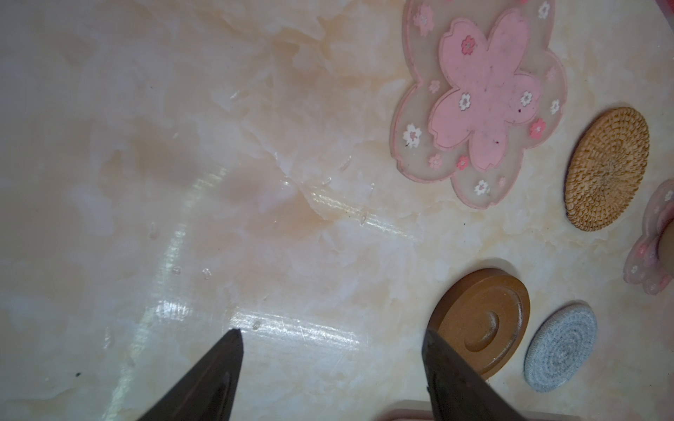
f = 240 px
How far past the fingertips, in the pointing direction, is the grey crocheted coaster at [562, 342]? Tell me briefly.
About 0.107 m, forward only.
How far past the fingertips, in the pointing direction, is the tan woven coaster at [607, 167]? Tell me briefly.
About 0.146 m, forward only.
How far past the fingertips, in the pointing direction, is the pink flower-shaped coaster at [481, 106]? Tell me briefly.
About 0.118 m, forward only.
Across and up/down, how far is the pink flower-shaped coaster at [481, 106] from where the TCP is pointing? Answer in a sentence.
The offset is 0.109 m to the right and 0.072 m up.
Exercise: find the lateral displacement from the fingertips to the grey crocheted coaster at [562, 342]. Reply in plain English.
0.261 m to the right to line up with the grey crocheted coaster at [562, 342].
For the next grasp on the tan woven coaster at [607, 167], shift left or shift right? Tell me briefly.
Confirmed: right.
